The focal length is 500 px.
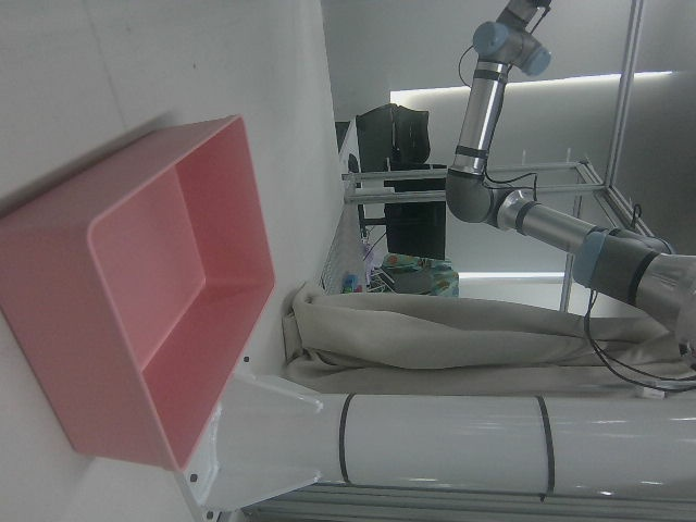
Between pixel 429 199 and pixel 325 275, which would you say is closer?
pixel 325 275

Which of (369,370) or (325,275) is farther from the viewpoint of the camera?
(325,275)

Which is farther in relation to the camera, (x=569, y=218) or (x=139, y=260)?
(x=569, y=218)

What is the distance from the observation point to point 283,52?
1127 millimetres

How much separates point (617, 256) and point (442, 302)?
35.8 cm

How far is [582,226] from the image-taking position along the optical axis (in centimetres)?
117.8

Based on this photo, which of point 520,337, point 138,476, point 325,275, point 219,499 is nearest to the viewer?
point 138,476

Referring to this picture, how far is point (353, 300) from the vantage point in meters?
1.112

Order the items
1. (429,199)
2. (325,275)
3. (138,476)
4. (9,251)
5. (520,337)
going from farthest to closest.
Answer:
(429,199) > (325,275) > (520,337) > (138,476) > (9,251)

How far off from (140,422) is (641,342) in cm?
99.3

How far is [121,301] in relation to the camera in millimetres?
518

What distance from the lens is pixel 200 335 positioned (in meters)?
0.601

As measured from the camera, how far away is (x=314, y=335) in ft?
3.414

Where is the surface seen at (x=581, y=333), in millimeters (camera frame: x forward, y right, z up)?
(1072, 492, -159)

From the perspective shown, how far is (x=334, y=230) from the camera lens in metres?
1.670

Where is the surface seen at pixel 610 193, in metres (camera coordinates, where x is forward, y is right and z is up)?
(1.627, 0.842, 0.213)

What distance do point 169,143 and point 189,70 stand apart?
22.6 cm

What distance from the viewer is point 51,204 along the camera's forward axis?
0.371m

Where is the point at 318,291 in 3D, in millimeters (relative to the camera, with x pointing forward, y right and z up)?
(1222, -79, -81)

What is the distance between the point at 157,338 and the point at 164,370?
4.7cm

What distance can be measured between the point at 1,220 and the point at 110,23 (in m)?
0.262

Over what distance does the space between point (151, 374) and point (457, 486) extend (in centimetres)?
40.6

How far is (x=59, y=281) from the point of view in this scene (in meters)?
0.343
